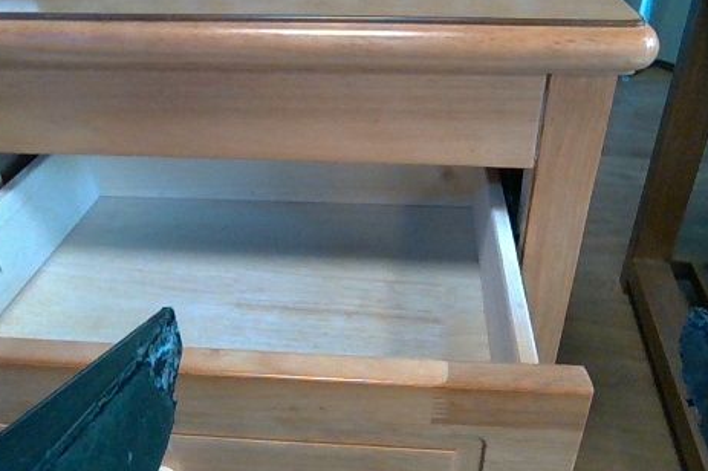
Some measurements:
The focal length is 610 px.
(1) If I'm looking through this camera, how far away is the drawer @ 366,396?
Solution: 24.1 centimetres
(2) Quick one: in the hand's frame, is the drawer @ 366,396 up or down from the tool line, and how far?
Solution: down: 12.3 centimetres
